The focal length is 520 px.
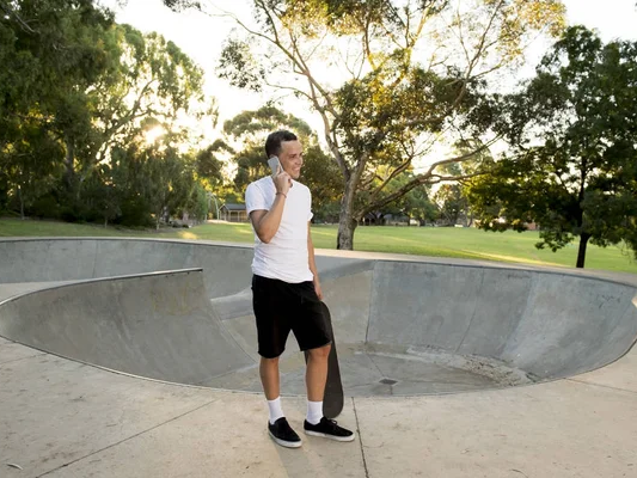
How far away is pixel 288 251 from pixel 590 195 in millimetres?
19001

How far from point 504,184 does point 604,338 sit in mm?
16982

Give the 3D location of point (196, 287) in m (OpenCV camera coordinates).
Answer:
(-2.12, 0.84, 8.93)

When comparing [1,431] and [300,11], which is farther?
[300,11]

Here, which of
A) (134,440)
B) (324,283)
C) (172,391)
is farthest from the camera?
(324,283)

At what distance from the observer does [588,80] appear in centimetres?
2078

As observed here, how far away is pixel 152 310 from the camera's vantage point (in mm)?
7928

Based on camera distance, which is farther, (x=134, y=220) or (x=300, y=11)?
(x=134, y=220)

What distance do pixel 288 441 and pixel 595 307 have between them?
7.46 m

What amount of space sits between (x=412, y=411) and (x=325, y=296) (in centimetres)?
689

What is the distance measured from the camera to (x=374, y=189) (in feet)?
97.6

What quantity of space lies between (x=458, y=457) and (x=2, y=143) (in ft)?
66.3

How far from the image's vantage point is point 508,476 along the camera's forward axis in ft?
8.65

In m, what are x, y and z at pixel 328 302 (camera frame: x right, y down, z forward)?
(0.19, 1.30, 10.51)

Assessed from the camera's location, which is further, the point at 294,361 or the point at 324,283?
the point at 324,283

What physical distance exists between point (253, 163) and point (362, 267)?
1392 inches

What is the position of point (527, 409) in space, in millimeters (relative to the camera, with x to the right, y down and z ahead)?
(1466, 1195, 3640)

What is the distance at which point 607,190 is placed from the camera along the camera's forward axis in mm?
21531

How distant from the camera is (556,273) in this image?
32.4 feet

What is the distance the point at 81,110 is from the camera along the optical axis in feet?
65.8

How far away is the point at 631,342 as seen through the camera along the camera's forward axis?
622 centimetres

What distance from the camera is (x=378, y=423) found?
332 centimetres

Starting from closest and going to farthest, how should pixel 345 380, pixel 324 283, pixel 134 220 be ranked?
pixel 345 380, pixel 324 283, pixel 134 220
